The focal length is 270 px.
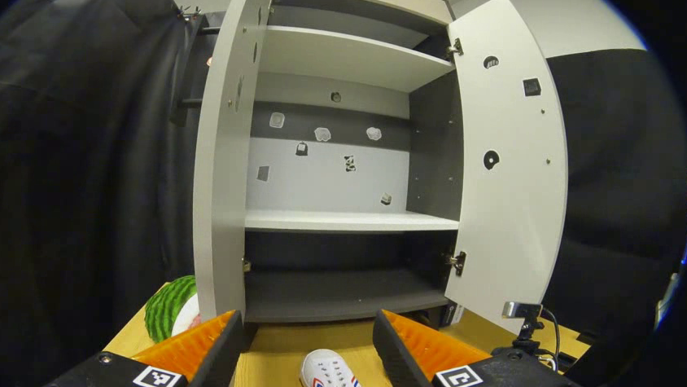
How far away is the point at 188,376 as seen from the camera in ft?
0.202

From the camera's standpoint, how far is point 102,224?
47.8 centimetres

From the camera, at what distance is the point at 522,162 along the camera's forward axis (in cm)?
36.6

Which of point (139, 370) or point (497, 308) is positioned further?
point (497, 308)

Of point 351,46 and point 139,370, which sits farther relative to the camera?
point 351,46

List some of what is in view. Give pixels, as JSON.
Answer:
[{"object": "shoe cabinet", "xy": [348, 219]}]

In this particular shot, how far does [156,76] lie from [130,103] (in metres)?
0.203

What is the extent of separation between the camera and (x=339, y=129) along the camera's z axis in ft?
2.305

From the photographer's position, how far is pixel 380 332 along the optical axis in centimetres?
13.1

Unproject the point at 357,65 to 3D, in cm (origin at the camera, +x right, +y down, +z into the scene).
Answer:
(4.8, -37.5, 60.0)

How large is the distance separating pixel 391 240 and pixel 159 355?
697mm

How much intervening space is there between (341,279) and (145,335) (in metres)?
0.485

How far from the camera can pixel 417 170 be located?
71.5 cm

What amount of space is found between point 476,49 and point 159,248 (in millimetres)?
1186

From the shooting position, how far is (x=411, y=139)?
0.752 metres

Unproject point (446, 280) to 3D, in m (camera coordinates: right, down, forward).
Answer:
(0.238, 0.217, 0.524)

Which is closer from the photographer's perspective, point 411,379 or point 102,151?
point 411,379

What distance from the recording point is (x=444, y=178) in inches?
23.23
